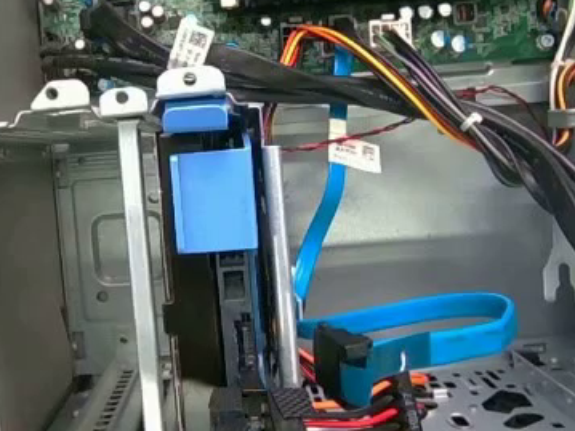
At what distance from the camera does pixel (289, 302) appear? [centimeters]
18 centimeters.
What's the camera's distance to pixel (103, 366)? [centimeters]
32 centimeters.
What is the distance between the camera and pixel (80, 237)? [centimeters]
31 centimeters.
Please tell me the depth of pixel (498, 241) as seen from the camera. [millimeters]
337 millimeters.
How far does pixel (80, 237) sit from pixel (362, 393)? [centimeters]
18 centimeters.
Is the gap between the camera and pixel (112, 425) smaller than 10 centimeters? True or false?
False.
